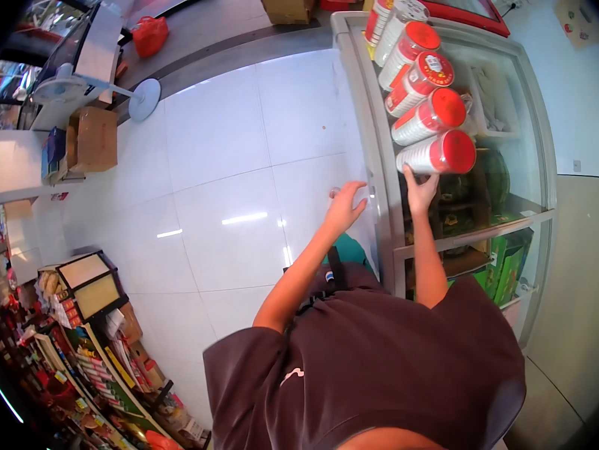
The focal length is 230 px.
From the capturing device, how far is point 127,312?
164.8 centimetres

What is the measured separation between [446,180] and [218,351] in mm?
949

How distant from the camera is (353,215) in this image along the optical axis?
527 millimetres

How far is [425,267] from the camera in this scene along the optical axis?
0.46m

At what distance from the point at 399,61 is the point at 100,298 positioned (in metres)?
2.61

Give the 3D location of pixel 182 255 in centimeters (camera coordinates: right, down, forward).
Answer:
(-90.6, 23.5, 161.7)

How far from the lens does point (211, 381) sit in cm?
29.9

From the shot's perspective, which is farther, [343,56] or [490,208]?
[490,208]

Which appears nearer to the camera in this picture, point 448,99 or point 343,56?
point 448,99

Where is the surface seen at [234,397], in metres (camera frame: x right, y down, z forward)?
(-0.088, 0.225, 0.230)

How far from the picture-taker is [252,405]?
0.21 meters

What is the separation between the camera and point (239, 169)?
145.8 cm

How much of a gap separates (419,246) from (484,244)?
63.3 cm

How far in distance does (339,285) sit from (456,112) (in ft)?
1.56

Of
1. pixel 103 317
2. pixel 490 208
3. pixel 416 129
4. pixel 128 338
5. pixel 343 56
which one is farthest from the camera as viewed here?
pixel 128 338

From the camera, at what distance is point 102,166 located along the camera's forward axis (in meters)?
1.53

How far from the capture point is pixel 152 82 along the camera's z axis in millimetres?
1350

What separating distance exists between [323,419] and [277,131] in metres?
1.50

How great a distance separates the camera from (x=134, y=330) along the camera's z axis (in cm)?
167.8

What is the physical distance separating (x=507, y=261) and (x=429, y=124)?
773 mm

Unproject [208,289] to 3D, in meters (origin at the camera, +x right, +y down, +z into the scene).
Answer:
(-0.689, 0.480, 1.600)

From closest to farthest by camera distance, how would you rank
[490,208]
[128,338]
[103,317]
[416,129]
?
[416,129] < [490,208] < [103,317] < [128,338]
